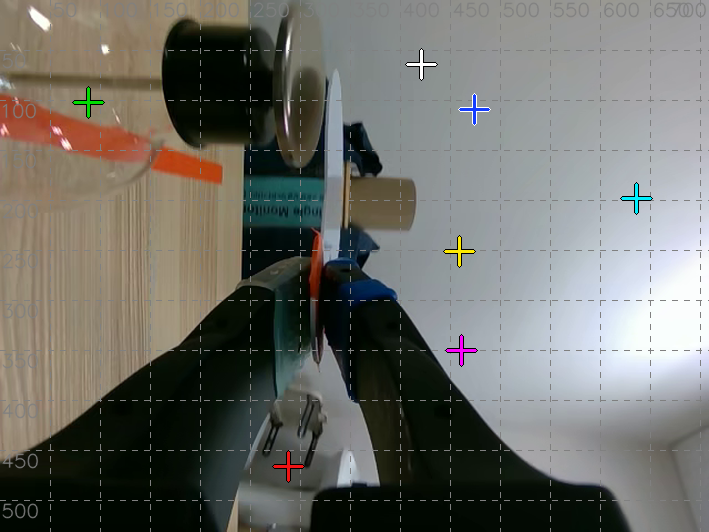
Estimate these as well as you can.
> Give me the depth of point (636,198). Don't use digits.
One thousand one hundred twenty-two millimetres
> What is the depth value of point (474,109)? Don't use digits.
One thousand fifteen millimetres
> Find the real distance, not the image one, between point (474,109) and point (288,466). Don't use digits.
Two thousand one hundred seventy-nine millimetres
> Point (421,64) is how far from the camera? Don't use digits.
Nine hundred fifty-six millimetres
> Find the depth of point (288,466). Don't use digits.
Two thousand four hundred thirty-five millimetres
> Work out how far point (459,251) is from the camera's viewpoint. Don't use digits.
One thousand three hundred sixty-three millimetres
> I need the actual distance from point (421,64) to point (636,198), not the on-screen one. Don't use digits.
Six hundred sixty-eight millimetres
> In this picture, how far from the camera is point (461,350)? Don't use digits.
One thousand eight hundred fourteen millimetres
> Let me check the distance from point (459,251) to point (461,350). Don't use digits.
Six hundred sixteen millimetres
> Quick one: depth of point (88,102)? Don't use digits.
Two hundred fifty-one millimetres
